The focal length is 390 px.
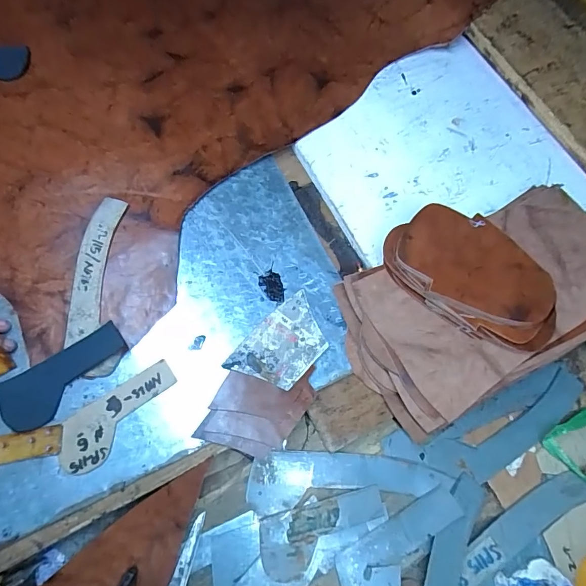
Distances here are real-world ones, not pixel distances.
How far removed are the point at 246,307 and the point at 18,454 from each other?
0.845 feet

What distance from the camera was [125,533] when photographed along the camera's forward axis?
1.201 feet

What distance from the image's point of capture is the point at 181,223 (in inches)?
18.78

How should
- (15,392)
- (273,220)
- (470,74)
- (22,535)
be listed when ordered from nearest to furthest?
(22,535) → (15,392) → (273,220) → (470,74)

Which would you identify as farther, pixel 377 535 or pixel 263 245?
pixel 263 245

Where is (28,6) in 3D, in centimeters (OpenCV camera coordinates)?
(-38.7, -41.8, 57.1)

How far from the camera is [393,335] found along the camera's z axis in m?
0.391

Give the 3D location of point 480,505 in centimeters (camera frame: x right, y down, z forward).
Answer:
(19.6, 22.1, 40.7)

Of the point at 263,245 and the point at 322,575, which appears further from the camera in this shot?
the point at 263,245

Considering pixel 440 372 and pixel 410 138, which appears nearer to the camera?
pixel 440 372

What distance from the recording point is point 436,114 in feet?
1.769

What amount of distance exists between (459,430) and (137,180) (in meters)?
0.483

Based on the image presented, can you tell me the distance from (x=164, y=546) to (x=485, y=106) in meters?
0.659

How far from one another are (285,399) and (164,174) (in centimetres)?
31.9

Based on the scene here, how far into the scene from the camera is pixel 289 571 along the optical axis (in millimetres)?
372

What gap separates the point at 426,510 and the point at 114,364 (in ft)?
1.166

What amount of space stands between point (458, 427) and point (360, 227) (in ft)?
0.833

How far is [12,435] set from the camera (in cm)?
37.4

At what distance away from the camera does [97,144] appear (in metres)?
0.504

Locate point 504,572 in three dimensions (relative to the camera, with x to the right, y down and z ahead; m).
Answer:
(0.207, 0.273, 0.382)

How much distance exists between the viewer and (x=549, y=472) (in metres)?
0.418

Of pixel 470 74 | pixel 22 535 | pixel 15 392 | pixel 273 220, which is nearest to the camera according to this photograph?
pixel 22 535

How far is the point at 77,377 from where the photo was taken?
1.309ft
